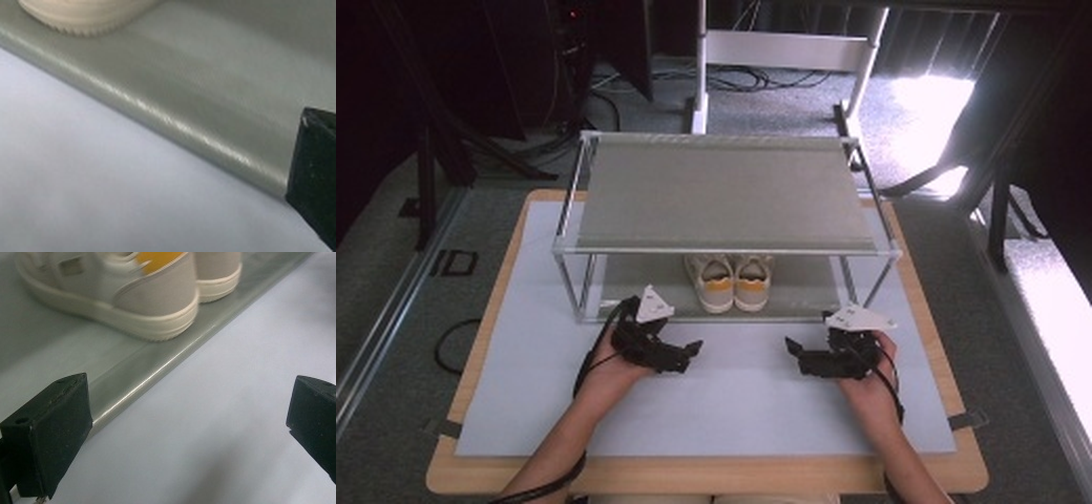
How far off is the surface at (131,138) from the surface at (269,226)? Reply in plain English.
About 56 millimeters.
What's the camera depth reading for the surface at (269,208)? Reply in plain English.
The depth is 147 millimeters.
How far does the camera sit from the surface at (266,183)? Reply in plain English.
Maybe 148 millimeters.
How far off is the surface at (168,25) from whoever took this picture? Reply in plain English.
About 194 millimeters.
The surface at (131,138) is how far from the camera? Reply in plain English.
It's about 154 millimeters away.
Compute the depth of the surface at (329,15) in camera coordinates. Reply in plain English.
218 millimeters.
